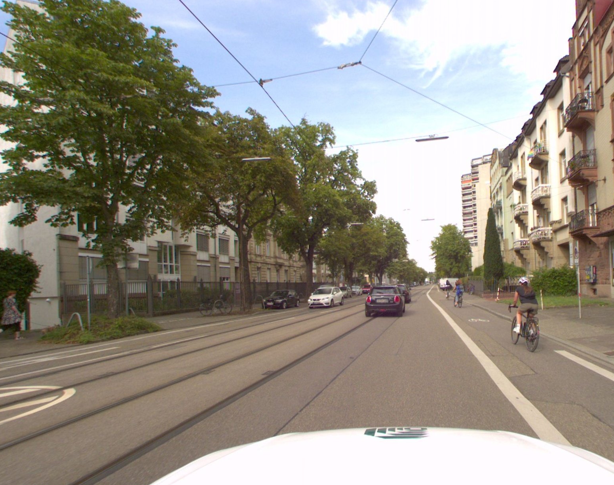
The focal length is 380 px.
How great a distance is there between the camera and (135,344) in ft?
41.7

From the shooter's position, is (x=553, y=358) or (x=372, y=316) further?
(x=372, y=316)

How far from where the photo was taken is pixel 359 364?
702 centimetres

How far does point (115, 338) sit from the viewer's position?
15689mm

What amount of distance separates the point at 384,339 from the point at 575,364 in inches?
193

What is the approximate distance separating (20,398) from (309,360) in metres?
4.24

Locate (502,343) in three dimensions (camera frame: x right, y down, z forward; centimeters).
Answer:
(489, 247, 865)

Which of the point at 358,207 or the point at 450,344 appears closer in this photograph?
the point at 450,344

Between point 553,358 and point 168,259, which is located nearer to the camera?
point 553,358

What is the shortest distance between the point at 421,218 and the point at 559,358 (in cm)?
4123

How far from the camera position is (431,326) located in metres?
12.5

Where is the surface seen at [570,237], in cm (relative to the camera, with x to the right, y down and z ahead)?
(1848, -52, 2391)

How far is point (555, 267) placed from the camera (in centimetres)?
2700

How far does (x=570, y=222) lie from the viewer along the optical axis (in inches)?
939

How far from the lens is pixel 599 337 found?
8194 mm

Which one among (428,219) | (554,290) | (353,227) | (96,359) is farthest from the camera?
(353,227)

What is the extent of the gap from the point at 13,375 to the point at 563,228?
29772 mm

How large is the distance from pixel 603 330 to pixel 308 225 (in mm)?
26959

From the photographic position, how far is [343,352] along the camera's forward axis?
26.9 ft

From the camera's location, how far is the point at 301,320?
16.5 m

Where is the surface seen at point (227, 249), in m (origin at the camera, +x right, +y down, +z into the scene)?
(-7.98, 0.95, 44.65)

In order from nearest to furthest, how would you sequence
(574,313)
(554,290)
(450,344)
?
(450,344)
(574,313)
(554,290)

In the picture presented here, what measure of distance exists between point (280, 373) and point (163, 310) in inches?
815
